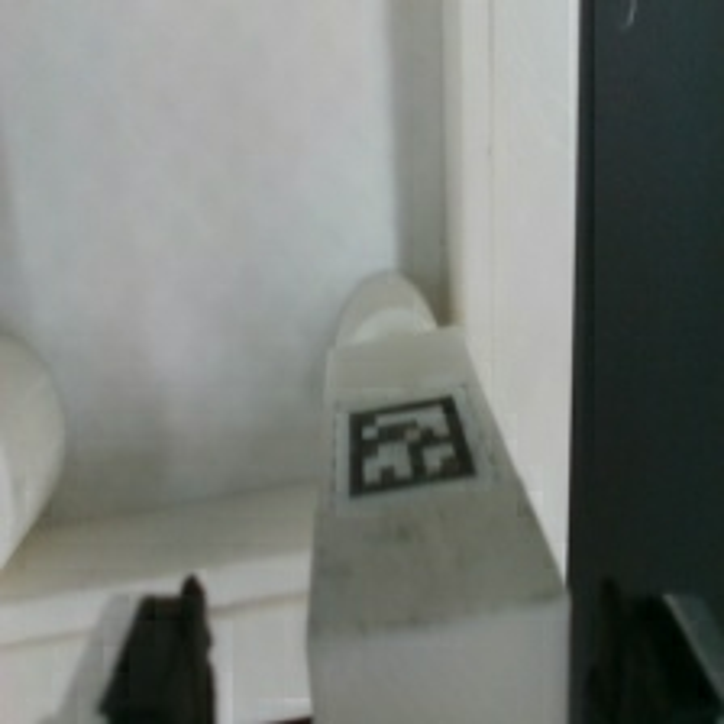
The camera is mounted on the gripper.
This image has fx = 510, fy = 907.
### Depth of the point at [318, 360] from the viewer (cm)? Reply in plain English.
Looking through the camera, the point at [318, 360] is about 15.6 centimetres away.

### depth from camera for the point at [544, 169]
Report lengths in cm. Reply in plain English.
Measured from the camera, the point at [544, 169] is 12.5 centimetres away.

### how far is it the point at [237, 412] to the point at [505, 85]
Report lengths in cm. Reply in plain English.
The Euclidean distance from the point at [237, 412] to the point at [505, 85] measures 9.3 centimetres.

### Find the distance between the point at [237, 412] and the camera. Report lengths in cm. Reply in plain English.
The camera sees the point at [237, 412] at a depth of 15.7 centimetres.

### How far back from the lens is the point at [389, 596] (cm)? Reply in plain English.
Measured from the camera, the point at [389, 596] is 6.5 centimetres away.

